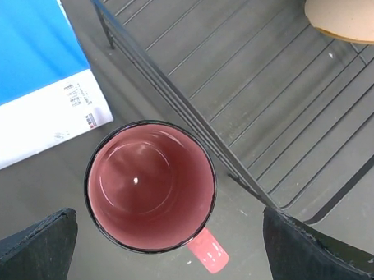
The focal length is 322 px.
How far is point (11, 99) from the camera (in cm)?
28.6
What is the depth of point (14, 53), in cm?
28.7
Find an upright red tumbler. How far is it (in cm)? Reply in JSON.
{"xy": [150, 186], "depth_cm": 31.8}
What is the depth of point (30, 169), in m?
0.303
